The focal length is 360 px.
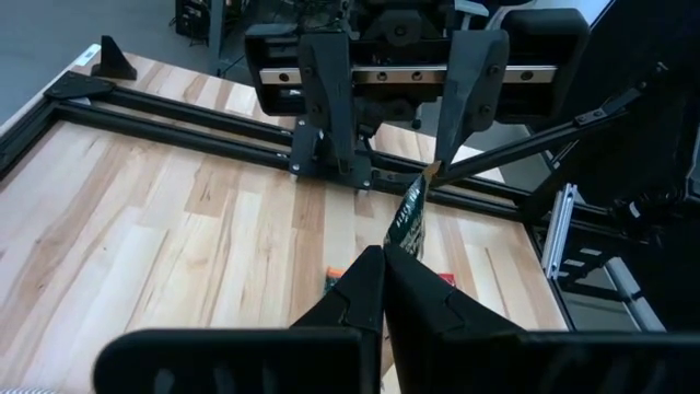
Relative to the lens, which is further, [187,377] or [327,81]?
[327,81]

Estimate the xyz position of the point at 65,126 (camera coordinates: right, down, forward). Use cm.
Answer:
(-37.2, -9.6, 45.3)

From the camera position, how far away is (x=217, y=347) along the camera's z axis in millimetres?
35

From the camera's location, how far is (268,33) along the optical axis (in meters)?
0.200

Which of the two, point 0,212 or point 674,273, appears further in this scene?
point 674,273

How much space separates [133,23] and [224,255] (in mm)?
2262

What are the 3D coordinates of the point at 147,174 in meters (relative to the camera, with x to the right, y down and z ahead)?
(-0.260, -0.033, 0.445)

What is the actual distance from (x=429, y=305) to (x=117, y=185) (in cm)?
46.3

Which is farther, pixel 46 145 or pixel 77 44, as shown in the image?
pixel 77 44

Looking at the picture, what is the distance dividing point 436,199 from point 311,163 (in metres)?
0.218

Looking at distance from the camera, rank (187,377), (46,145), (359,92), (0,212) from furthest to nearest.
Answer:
1. (46,145)
2. (0,212)
3. (359,92)
4. (187,377)

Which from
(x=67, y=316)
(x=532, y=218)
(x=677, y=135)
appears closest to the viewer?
(x=67, y=316)

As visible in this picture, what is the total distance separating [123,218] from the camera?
0.396 metres

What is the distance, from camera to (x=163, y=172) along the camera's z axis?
45.5 cm

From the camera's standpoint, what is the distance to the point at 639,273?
0.724m

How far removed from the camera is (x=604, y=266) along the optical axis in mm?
711

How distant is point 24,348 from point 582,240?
797 mm

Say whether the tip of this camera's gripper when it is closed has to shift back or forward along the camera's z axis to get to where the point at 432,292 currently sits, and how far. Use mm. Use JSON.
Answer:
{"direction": "back", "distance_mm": 37}

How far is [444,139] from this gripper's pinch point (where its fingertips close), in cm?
7.4

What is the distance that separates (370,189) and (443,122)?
0.394 m

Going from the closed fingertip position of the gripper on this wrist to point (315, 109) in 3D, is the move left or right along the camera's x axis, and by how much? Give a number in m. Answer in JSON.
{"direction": "left", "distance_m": 0.032}

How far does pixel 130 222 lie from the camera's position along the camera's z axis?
395mm

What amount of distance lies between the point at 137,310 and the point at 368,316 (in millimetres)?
357

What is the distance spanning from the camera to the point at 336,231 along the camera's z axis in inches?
18.96

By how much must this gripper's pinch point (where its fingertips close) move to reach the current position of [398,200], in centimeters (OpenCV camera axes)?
(6.3, -1.9, 45.4)

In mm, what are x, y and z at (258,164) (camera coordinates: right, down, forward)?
(-137, -53, 519)

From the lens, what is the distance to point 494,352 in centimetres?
4.0
